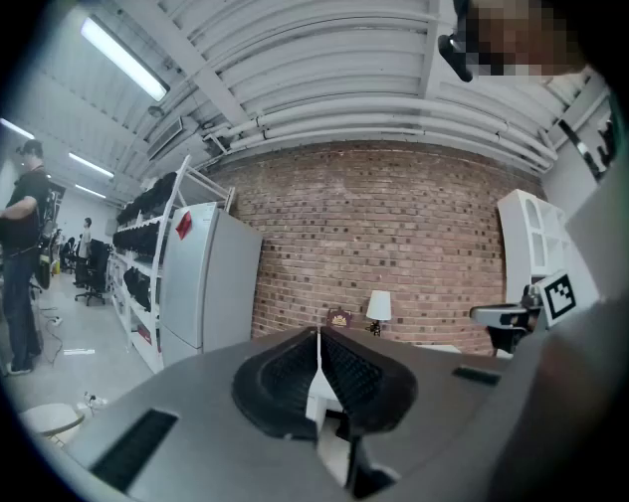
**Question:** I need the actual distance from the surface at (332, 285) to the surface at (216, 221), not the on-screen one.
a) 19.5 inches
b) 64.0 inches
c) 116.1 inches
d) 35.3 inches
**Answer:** d

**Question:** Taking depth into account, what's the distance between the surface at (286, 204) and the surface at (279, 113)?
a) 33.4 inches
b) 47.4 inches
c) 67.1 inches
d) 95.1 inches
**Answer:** a

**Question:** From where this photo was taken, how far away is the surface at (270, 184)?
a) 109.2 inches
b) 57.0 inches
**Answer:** b

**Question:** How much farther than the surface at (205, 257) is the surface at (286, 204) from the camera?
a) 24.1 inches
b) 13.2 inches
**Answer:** a

